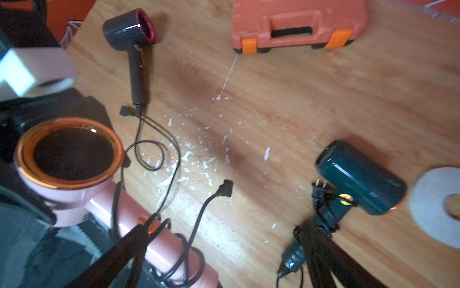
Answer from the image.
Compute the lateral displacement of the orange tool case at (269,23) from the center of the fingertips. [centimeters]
Right 9.2 cm.

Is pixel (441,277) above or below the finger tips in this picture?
Below.

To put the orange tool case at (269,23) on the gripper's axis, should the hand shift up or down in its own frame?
Up.

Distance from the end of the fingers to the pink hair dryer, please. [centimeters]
16.9 cm.

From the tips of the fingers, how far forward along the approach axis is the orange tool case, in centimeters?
35.4 cm.

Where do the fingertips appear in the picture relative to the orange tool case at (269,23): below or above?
Below.

